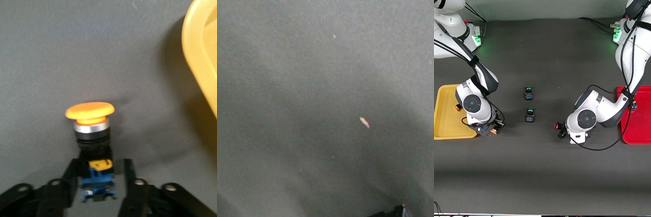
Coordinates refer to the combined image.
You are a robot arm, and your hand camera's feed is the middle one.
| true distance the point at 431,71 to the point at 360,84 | 1 inch |
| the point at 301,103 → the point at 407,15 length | 2 inches |
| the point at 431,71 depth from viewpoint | 6 inches |
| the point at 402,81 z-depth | 6 inches |
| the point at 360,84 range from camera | 6 inches |
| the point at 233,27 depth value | 6 inches |
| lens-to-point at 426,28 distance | 5 inches |
